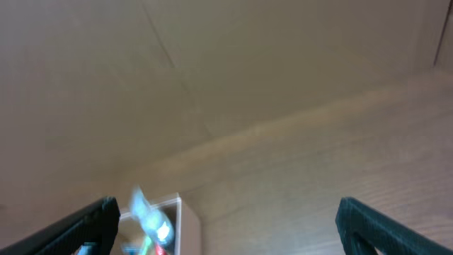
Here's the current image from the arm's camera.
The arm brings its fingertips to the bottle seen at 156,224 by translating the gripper 12.4cm to the left, 26.2cm down and 23.1cm forward.
